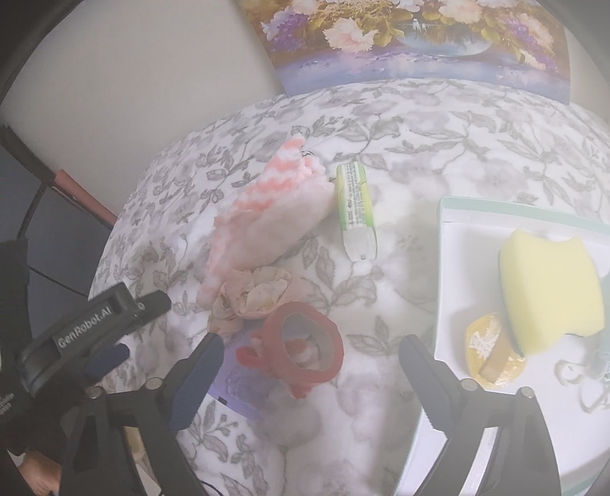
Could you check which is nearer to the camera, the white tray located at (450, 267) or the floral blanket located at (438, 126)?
white tray
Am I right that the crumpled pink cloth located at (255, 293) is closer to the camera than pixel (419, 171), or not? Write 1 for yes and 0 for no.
1
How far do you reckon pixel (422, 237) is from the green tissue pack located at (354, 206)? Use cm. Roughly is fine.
7
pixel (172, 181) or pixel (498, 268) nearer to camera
pixel (498, 268)
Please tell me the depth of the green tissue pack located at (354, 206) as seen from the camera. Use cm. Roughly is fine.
15
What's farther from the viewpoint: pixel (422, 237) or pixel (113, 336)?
pixel (422, 237)
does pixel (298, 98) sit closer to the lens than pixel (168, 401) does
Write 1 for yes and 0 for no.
0
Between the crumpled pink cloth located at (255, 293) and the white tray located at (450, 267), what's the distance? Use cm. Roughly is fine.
14
